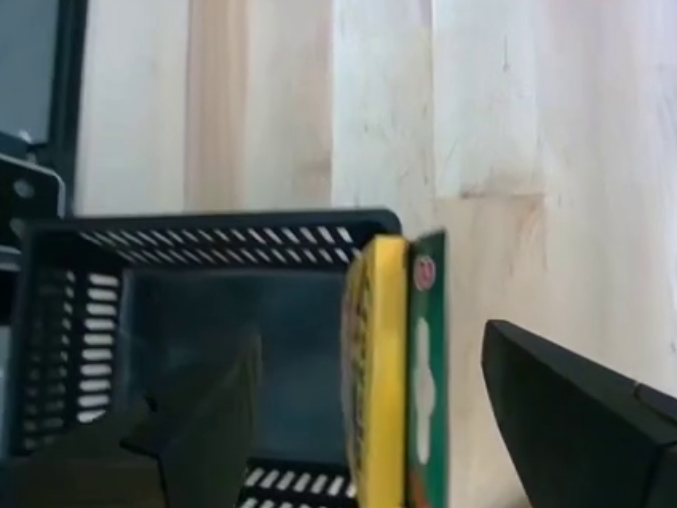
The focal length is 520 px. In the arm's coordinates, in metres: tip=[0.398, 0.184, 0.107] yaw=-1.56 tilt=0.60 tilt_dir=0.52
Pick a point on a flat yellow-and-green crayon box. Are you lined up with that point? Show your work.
Flat yellow-and-green crayon box: pixel (393, 384)
Going straight down, the gripper lands at: (399, 354)
Gap right in the picture ≈ -0.002 m
Gap up in the picture ≈ -0.007 m
Picture right, in the arm's axes = (cos(yaw), sin(yaw)) = (cos(-1.56), sin(-1.56)) = (0.011, -1.000)
Picture up, in the arm's axes = (-sin(yaw), cos(yaw)) = (1.000, 0.011)
Move = gap right × picture right + gap up × picture up = -0.002 × (0.011, -1.000) + (-0.007) × (1.000, 0.011) = (-0.007, 0.002) m
New position = tip + move = (0.398, 0.184) + (-0.007, 0.002) = (0.391, 0.186) m
Distance to move = √((-0.007)² + 0.002²) = 0.007 m
Lined up (within 0.02 m)? 0.007 < 0.02, so yes
